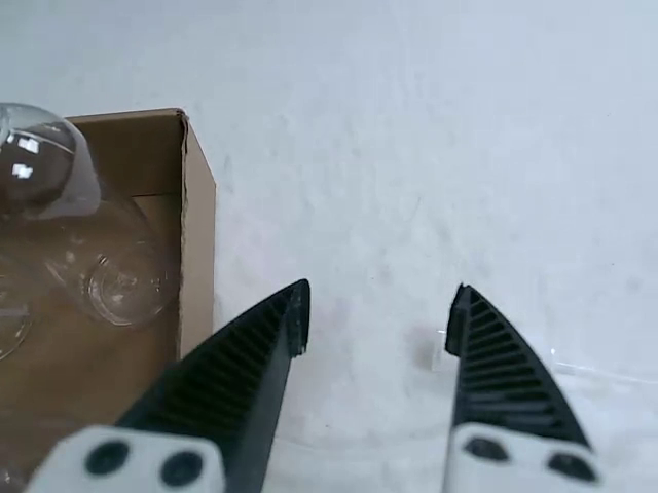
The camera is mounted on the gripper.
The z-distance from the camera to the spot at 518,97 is 26 cm.
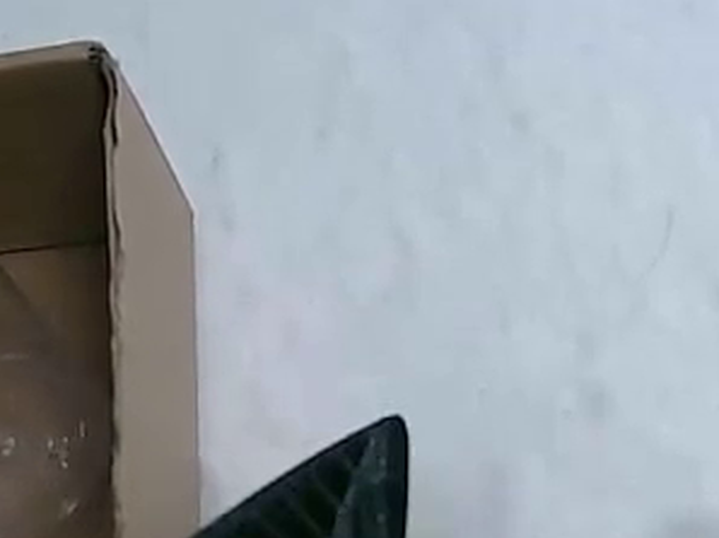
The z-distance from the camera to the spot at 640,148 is 23 cm.
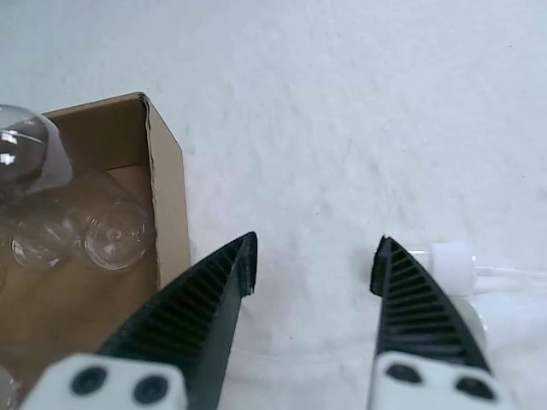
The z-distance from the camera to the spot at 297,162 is 22 cm.
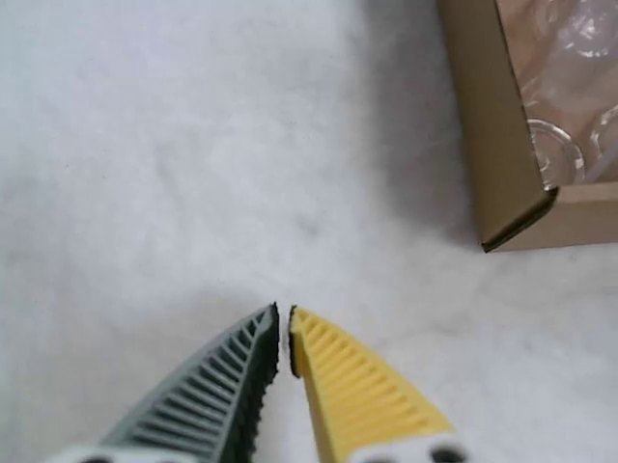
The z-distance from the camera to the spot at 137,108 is 18 cm.
